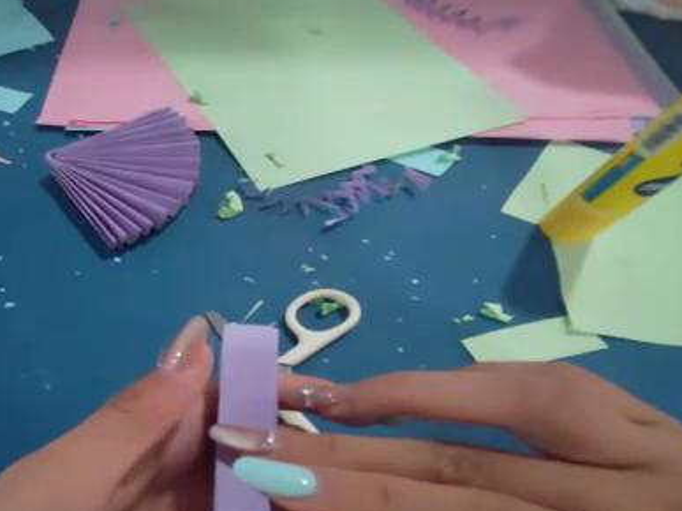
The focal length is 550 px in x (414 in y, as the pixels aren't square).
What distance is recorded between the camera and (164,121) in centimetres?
26.9

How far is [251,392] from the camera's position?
0.137m

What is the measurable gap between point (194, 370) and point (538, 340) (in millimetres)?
163

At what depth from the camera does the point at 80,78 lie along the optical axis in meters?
0.299

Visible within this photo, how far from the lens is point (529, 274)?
266mm

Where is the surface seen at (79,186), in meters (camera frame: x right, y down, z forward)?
(-0.116, -0.042, 0.236)

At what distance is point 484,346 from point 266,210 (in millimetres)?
122

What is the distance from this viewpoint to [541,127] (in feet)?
1.085

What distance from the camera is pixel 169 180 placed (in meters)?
0.248

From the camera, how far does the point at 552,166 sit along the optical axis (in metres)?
0.317

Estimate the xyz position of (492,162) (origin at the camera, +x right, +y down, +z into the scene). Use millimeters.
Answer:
(69, -57, 311)

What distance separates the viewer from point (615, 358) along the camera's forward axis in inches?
9.60

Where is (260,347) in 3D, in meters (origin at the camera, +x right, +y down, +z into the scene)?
(-0.022, 0.033, 0.144)

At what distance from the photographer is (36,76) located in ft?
0.984
